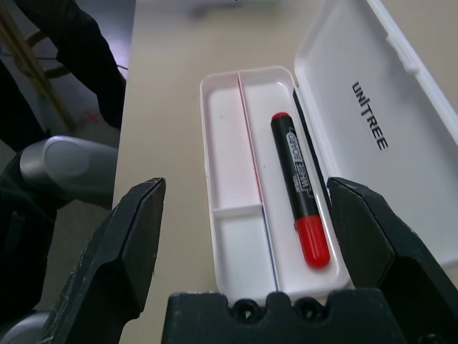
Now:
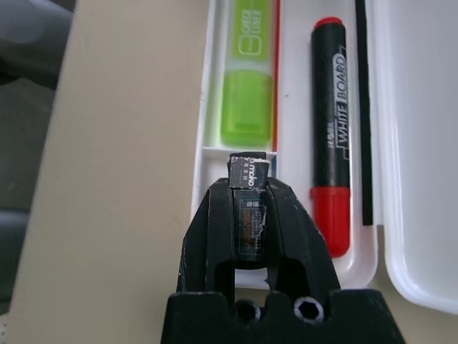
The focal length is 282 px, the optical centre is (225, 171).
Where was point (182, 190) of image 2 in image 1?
[205, 243]
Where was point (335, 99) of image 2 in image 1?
[294, 161]
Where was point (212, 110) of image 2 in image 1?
[215, 185]
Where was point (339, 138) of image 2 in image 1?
[302, 184]
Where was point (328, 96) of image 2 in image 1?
[289, 159]
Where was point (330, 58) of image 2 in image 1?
[285, 136]
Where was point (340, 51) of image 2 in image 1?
[289, 131]
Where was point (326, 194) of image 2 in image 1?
[303, 223]
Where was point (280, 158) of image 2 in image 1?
[266, 207]
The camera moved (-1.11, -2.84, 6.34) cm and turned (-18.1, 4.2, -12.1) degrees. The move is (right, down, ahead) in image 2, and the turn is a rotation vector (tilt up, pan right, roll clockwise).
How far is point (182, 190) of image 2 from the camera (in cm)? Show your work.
In image 1: (205, 243)
Lens distortion: small
Without the rotation = (205, 243) rotated by (18.1, -4.2, 12.1) degrees = (180, 145)
Shift in y = 145 - 190 = -45 px
Pixels from centre = 145 - 171 = -26 px
Depth = (focal length * move down - pixels from centre * move ahead) / shift = (282 * (-2.84) - (-26) * 6.34) / (-45) = (-800.88 - (-164.84)) / (-45) = -636.04 / (-45) = 14.1 cm
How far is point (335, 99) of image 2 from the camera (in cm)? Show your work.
In image 1: (294, 161)
Lens distortion: small
Without the rotation = (294, 161) rotated by (18.1, -4.2, 12.1) degrees = (286, 83)
Shift in x = 286 - 335 = -49 px
Pixels from centre = 286 - 225 = 61 px
Depth = (focal length * move right - pixels from centre * move ahead) / shift = (282 * (-1.11) - 61 * 6.34) / (-49) = (-313.02 - 386.74) / (-49) = -699.76 / (-49) = 14.3 cm
